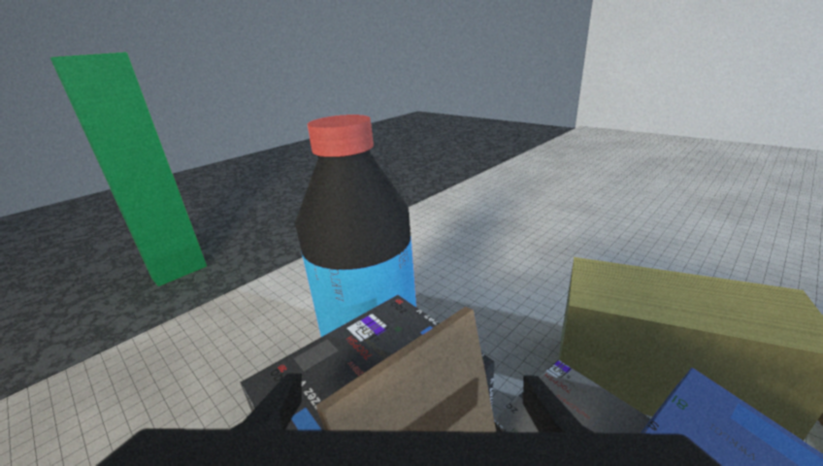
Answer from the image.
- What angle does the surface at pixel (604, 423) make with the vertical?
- 90°.
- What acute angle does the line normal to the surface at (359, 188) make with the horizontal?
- 29°.
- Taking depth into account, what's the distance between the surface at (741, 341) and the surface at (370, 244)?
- 0.18 m.
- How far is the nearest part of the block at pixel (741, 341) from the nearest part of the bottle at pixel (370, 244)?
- 0.08 m.
